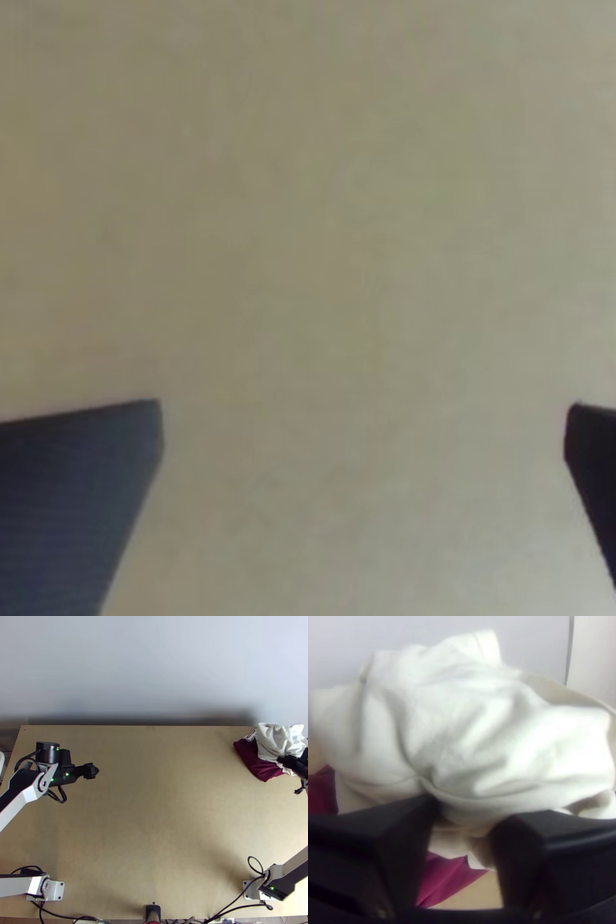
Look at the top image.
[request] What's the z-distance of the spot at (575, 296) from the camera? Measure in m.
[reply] ~0.295 m
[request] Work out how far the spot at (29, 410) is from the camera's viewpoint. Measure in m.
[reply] ~0.207 m
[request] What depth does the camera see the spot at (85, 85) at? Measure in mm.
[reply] ~243 mm
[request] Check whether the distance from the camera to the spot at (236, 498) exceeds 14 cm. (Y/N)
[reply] Y
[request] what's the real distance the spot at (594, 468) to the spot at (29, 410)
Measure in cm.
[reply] ~17.3 cm
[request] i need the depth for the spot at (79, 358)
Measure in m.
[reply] ~0.217 m
